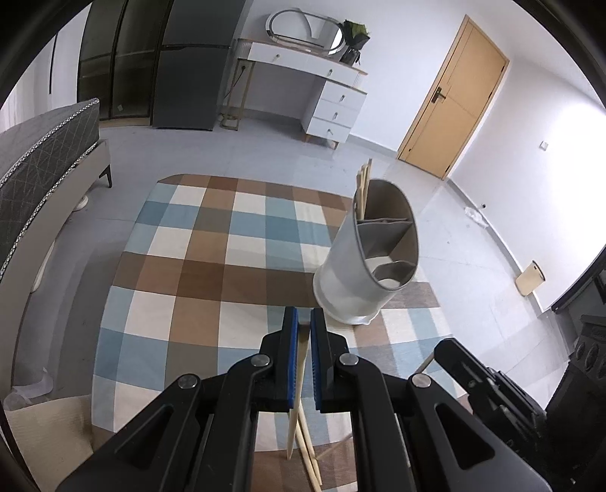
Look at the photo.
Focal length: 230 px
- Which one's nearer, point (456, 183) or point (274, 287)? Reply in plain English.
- Point (274, 287), by the look of it.
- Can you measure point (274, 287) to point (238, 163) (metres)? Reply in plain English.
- Around 1.07 m, point to point.
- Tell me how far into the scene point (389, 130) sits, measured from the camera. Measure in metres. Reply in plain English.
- Looks like 2.04 m.
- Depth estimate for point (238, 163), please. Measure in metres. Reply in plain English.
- Roughly 1.18 m.
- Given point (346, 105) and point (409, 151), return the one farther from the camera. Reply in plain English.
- Point (409, 151) is further.
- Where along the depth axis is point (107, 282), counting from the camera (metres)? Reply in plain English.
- 0.54 m.
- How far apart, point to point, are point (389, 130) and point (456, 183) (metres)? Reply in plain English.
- About 1.23 m apart.
